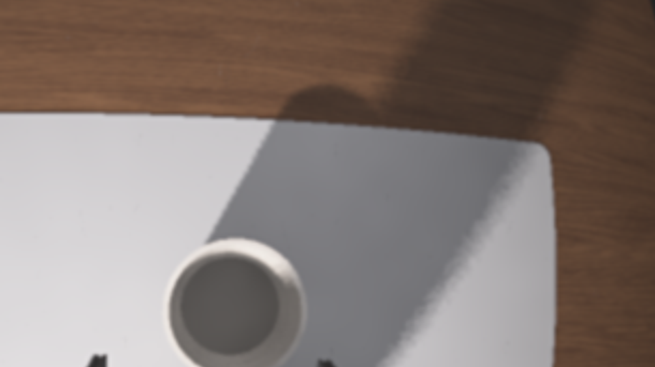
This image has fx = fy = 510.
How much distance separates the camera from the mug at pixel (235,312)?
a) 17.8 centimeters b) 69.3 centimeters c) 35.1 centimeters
c
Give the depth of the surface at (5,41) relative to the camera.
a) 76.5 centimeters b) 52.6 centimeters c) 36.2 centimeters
c
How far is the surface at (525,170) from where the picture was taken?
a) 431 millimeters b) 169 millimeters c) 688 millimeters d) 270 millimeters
a
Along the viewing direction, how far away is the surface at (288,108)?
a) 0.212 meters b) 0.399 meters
b
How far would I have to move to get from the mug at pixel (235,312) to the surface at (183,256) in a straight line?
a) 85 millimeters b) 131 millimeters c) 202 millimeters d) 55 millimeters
d
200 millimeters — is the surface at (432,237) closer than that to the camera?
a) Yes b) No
b
